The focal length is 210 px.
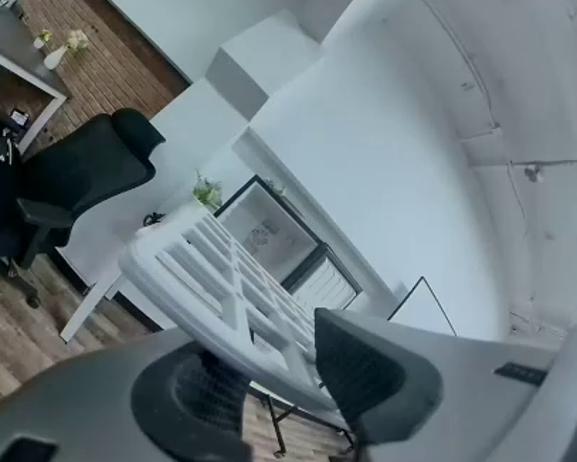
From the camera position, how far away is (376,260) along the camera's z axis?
154.5cm

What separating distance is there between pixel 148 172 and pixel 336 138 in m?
1.134

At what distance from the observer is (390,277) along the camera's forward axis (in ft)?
5.284

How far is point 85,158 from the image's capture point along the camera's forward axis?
2.275ft

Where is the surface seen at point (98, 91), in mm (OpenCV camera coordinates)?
(-1222, -869, 908)

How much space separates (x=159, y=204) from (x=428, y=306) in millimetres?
2086

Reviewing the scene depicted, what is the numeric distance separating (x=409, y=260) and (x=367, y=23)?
6.626ft

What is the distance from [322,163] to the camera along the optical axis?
4.303 feet

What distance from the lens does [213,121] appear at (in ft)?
3.398

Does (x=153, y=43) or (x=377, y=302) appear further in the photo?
(x=377, y=302)

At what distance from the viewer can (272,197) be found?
83.5 cm

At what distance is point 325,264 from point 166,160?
94.8 centimetres

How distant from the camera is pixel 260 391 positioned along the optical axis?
5.227ft

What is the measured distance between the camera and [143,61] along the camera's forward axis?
971 mm

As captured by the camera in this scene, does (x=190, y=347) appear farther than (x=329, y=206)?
No

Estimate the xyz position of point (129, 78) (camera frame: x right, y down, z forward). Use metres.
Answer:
(-1.025, -0.962, 0.968)

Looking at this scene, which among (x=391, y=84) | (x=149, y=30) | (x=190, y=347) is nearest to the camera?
(x=190, y=347)
